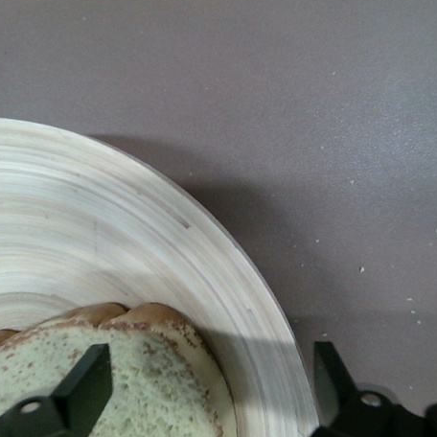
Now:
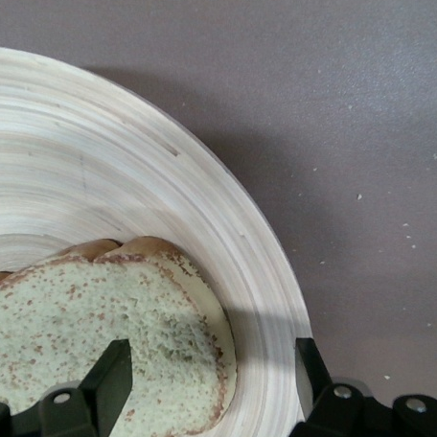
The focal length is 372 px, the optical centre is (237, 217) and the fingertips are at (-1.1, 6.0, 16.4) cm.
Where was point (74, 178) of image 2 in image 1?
[86, 242]
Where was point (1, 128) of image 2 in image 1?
[22, 192]
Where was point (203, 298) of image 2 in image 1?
[206, 371]
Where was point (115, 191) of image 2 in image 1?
[125, 256]
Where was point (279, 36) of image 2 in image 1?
[283, 114]
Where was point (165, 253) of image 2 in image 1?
[170, 322]
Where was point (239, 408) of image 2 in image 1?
out of view
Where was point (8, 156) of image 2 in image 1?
[25, 218]
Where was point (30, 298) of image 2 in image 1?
[31, 361]
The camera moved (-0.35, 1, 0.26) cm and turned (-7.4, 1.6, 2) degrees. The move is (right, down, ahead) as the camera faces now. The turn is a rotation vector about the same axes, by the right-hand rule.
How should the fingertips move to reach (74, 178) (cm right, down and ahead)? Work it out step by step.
Same point in image 1: (86, 242)
Lens distortion: small
With the camera's turn undone = (86, 242) rotated by (7.4, -1.6, -2) degrees = (74, 199)
Shift in y = 199 - 178 = 21 px
Pixels from centre = 199 - 217 = -18 px
Depth = (focal length * move down - pixels from centre * move ahead) / shift = (372 * 1 - (-18) * 0.26) / 21 = (372 - (-4.68)) / 21 = 376.68 / 21 = 17.9 cm
Right of the camera = (x - centre x) * depth / focal length = (74 - 237) * 17.9 / 372 = -7.8 cm
Down from the camera = (y - centre y) * depth / focal length = (178 - 217) * 17.9 / 372 = -1.9 cm
From the fingertips = (right, down, depth) - fingertips = (-7.8, -1.9, 17.9) - (-1.1, 6.0, 16.4) = (-6.7, -7.9, 1.5) cm
If I closed now, would that point be between the fingertips? no
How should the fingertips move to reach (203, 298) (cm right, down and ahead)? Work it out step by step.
Same point in image 1: (206, 371)
Lens distortion: small
With the camera's turn undone = (206, 371) rotated by (7.4, -1.6, -2) degrees = (201, 319)
Shift in y = 319 - 298 = 21 px
Pixels from centre = 319 - 217 = 102 px
Depth = (focal length * move down - pixels from centre * move ahead) / shift = (372 * 1 - 102 * 0.26) / 21 = (372 - 26.52) / 21 = 345.48 / 21 = 16.5 cm
Right of the camera = (x - centre x) * depth / focal length = (203 - 237) * 16.5 / 372 = -1.5 cm
Down from the camera = (y - centre y) * depth / focal length = (298 - 217) * 16.5 / 372 = 3.6 cm
From the fingertips = (right, down, depth) - fingertips = (-1.5, 3.6, 16.5) - (-1.1, 6.0, 16.4) = (-0.4, -2.4, 0.1) cm
If I closed now, would that point be between the fingertips? no
